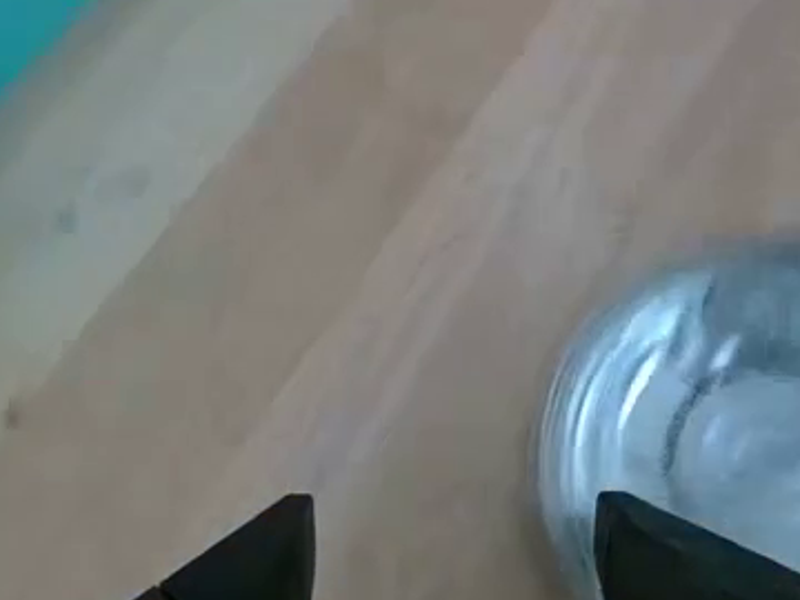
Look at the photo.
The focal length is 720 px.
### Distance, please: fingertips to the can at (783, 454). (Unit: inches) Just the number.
2.7

